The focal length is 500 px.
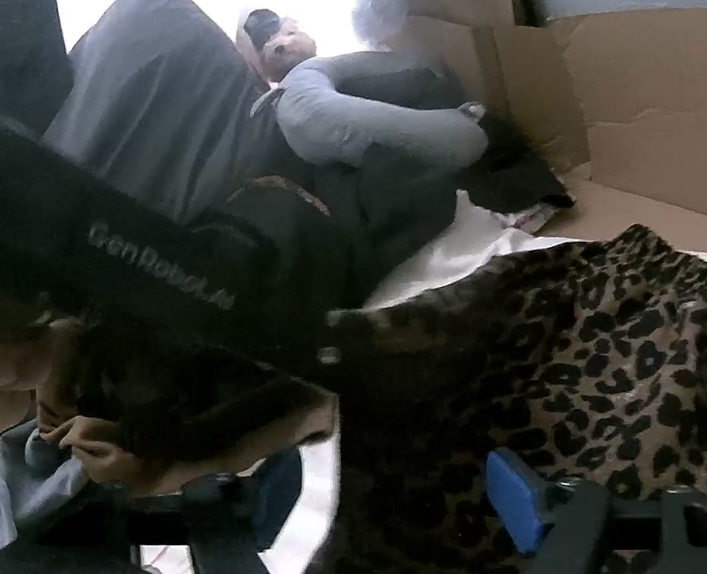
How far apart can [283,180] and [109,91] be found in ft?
0.872

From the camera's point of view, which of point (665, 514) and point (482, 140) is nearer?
point (665, 514)

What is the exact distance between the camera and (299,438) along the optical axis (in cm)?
38.1

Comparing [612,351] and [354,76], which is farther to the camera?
[354,76]

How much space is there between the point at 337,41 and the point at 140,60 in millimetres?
299

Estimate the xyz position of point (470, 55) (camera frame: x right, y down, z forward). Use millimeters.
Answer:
(149, -318, 610)

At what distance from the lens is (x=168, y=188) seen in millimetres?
576

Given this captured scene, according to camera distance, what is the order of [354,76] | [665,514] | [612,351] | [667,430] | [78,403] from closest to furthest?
[665,514] < [667,430] < [612,351] < [78,403] < [354,76]

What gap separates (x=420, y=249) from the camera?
494 millimetres

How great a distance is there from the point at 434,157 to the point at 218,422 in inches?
13.95

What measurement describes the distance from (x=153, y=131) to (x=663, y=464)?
61.7 cm

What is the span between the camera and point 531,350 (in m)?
0.347

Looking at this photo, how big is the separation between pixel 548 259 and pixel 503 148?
252mm

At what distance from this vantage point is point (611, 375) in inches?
11.85

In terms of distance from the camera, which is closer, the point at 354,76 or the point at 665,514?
the point at 665,514

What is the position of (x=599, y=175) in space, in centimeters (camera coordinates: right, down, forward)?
(31.1, -15.0, 57.2)

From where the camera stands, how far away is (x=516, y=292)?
1.282ft

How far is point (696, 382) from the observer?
0.781 feet

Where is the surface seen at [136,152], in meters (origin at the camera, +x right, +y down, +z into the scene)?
(-0.269, -0.169, 0.557)

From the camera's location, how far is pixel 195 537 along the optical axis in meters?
0.069

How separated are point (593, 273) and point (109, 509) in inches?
15.49

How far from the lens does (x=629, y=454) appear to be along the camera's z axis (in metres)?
0.230

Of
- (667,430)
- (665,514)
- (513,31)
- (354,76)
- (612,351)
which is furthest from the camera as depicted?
(354,76)
